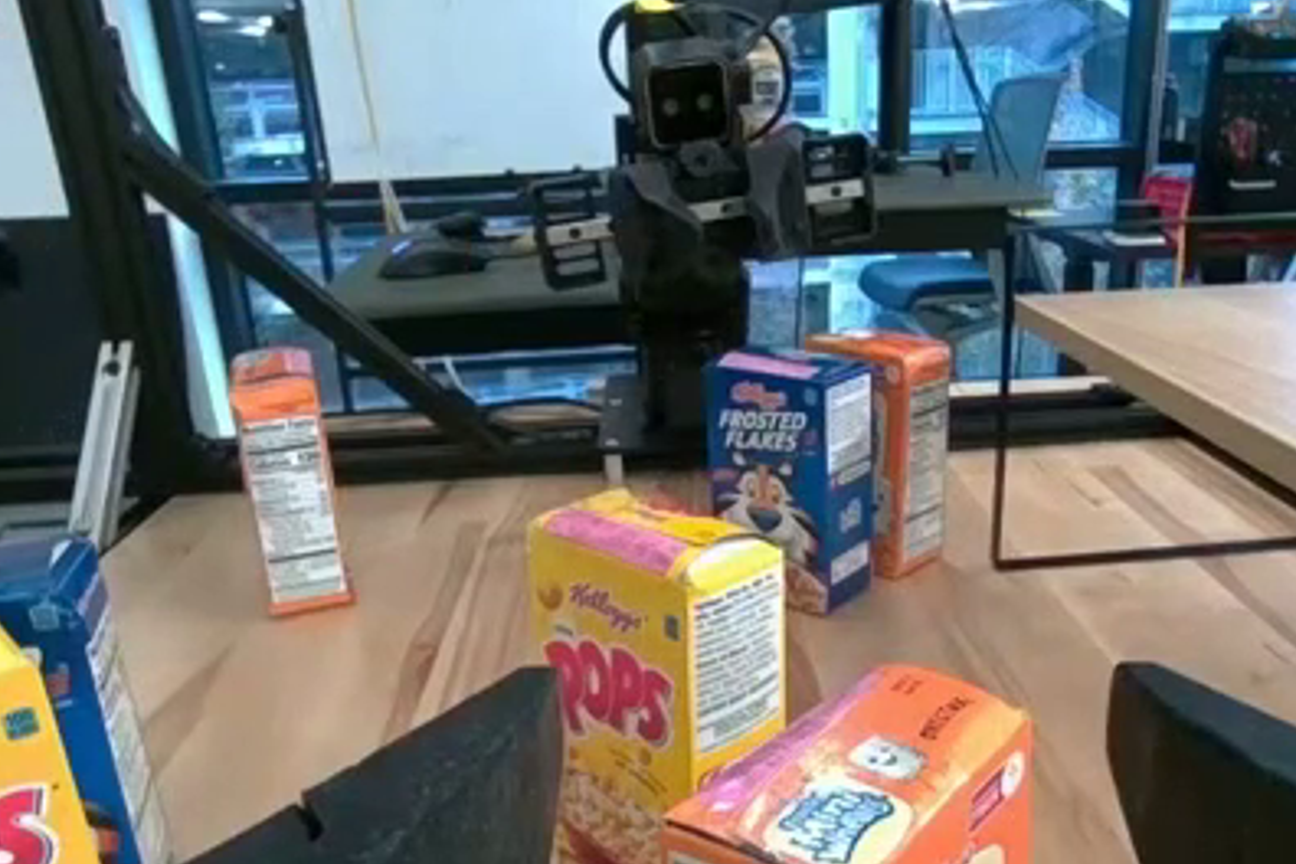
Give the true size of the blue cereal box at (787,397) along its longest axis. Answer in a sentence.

The object referred to as the blue cereal box at (787,397) is roughly 13 centimetres long.

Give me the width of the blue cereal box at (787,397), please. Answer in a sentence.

For the blue cereal box at (787,397), the width is 8 centimetres.

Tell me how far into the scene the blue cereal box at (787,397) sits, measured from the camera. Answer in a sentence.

From where the picture was taken, the blue cereal box at (787,397) is about 50 centimetres away.

